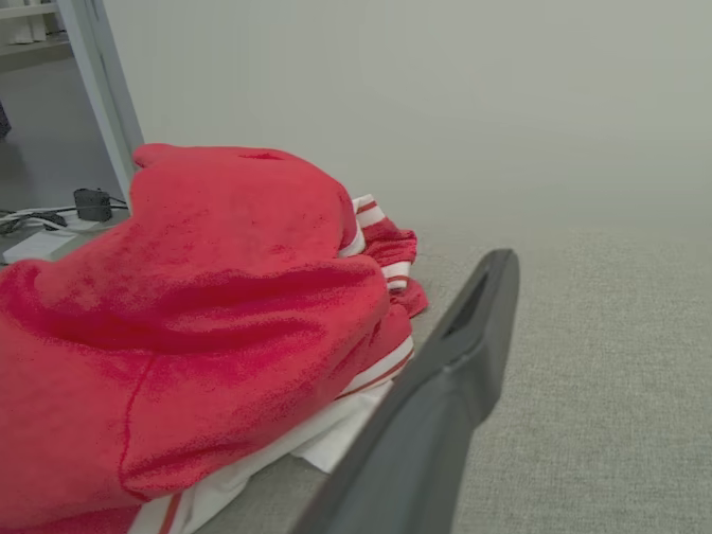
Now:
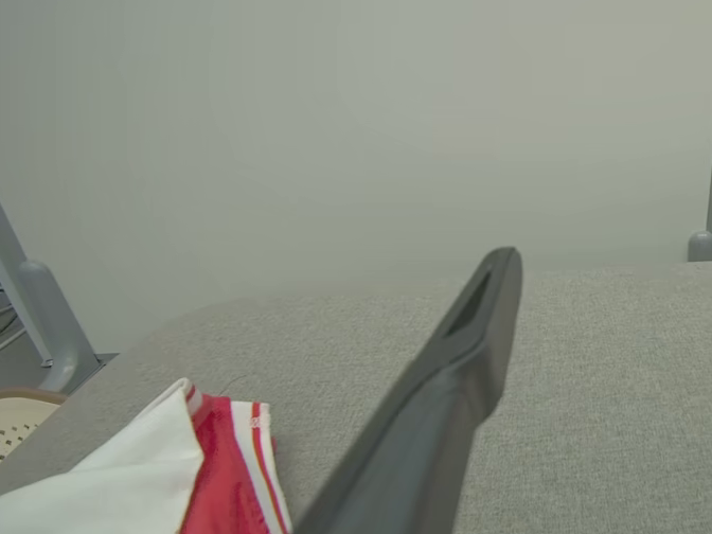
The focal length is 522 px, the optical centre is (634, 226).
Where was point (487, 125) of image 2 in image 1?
[581, 92]
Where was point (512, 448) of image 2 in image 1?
[614, 356]
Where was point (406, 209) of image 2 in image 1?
[496, 164]
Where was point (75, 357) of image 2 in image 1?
hidden
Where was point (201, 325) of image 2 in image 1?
hidden
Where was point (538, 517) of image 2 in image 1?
[640, 411]
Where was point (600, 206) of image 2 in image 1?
[677, 180]
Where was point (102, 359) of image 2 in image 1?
hidden
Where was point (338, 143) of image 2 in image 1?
[443, 96]
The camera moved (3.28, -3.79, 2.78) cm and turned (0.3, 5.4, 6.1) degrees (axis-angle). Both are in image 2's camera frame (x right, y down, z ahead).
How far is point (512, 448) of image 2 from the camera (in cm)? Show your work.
In image 1: (614, 356)
Lens distortion: small
With the camera's turn undone = (614, 356) rotated by (-0.3, -5.4, -6.1) degrees = (579, 364)
Shift in y = 364 - 448 = -84 px
Pixels from centre = 364 - 226 = 138 px
Depth = (focal length * move down - pixels from centre * move ahead) / shift = (522 * (-3.79) - 138 * 2.78) / (-84) = (-1978.38 - 383.64) / (-84) = -2362.02 / (-84) = 28.1 cm
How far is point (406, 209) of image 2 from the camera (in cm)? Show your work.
In image 1: (496, 164)
Lens distortion: small
With the camera's turn undone = (496, 164) rotated by (-0.3, -5.4, -6.1) degrees = (436, 183)
Shift in x = 436 - 406 = 30 px
Pixels from centre = 436 - 634 = -198 px
Depth = (focal length * move right - pixels from centre * move ahead) / shift = (522 * 3.28 - (-198) * 2.78) / 30 = (1712.16 - (-550.44)) / 30 = 2262.6 / 30 = 75.4 cm
